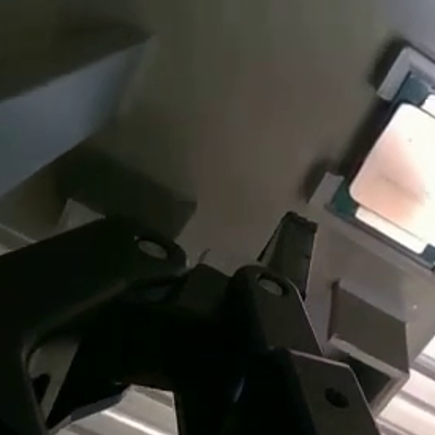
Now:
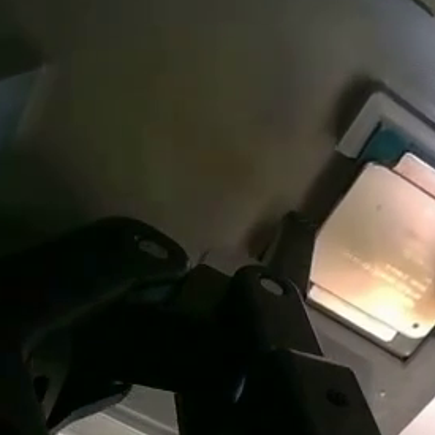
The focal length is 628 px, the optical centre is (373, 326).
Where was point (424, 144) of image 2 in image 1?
out of view
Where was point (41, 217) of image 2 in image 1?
[142, 162]
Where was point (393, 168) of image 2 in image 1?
[421, 107]
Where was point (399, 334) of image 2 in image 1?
[428, 246]
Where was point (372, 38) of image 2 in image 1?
[401, 6]
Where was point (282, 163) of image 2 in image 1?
[332, 110]
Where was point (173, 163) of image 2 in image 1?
[246, 113]
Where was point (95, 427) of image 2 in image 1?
hidden
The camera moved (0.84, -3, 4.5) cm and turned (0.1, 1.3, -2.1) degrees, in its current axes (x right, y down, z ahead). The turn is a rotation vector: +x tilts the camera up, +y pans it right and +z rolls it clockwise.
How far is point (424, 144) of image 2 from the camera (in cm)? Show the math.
In image 1: out of view, so can't triangulate
Depth by eye ≈ 15.4 cm
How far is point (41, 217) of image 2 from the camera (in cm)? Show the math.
In image 1: (142, 162)
Lens distortion: small
Without the rotation = (142, 162) rotated by (-0.1, -1.3, 2.1) degrees = (132, 153)
Shift in x = 132 - 41 = 91 px
Pixels from centre = 132 - 373 = -241 px
Depth = (focal length · move right - pixels from centre · move ahead) / shift = (628 · 0.84 - (-241) · 4.5) / 91 = (527.52 - (-1084.5)) / 91 = 1612.02 / 91 = 17.7 cm
